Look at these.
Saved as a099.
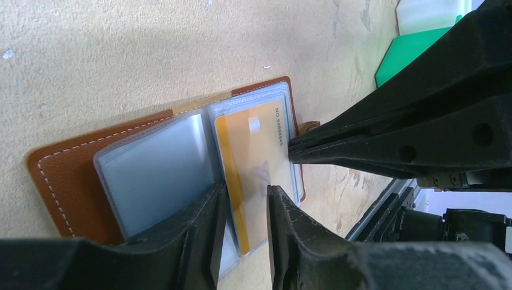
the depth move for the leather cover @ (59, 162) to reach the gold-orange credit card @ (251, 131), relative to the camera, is farther
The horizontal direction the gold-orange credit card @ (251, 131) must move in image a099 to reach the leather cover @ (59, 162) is left.
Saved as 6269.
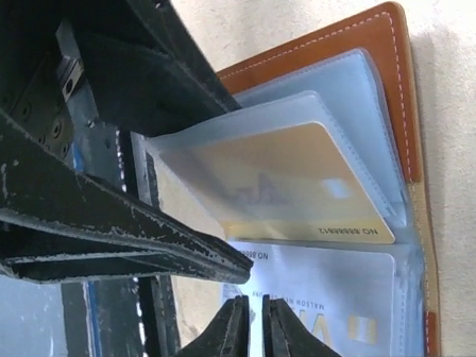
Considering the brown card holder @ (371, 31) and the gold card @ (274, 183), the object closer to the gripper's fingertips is the gold card.
